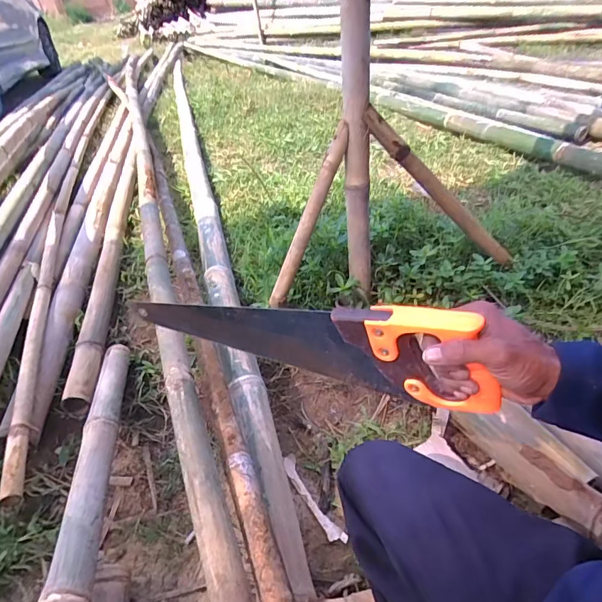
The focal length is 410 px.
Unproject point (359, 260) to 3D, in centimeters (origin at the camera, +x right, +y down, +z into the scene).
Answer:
(14.8, -10.3, 104.7)

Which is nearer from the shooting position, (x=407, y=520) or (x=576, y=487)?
(x=407, y=520)

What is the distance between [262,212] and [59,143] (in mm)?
1359

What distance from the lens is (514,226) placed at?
1143 millimetres

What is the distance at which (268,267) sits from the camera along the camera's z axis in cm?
116.4

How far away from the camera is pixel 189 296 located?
1005mm

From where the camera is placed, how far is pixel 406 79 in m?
2.284

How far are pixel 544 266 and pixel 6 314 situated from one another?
135.5cm

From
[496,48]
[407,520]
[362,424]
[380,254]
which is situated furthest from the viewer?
[496,48]

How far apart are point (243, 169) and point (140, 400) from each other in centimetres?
112.2

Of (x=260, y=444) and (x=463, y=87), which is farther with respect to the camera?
(x=463, y=87)

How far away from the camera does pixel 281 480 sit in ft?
2.279

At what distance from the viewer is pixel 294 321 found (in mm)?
473

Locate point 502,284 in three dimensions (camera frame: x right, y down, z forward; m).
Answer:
(0.501, -0.042, 1.031)

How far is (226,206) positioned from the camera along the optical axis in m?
1.501

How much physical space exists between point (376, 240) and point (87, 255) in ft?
3.001

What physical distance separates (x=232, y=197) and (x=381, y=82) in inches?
52.94

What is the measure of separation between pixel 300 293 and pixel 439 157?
0.891 m

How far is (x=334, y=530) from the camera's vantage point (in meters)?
0.721

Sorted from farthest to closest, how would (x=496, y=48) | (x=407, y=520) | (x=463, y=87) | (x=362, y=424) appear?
(x=496, y=48) > (x=463, y=87) > (x=362, y=424) > (x=407, y=520)

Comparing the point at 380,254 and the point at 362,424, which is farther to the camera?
the point at 380,254

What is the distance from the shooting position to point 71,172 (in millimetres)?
1866

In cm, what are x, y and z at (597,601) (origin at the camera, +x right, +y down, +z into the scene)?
(24.5, 24.8, 34.2)
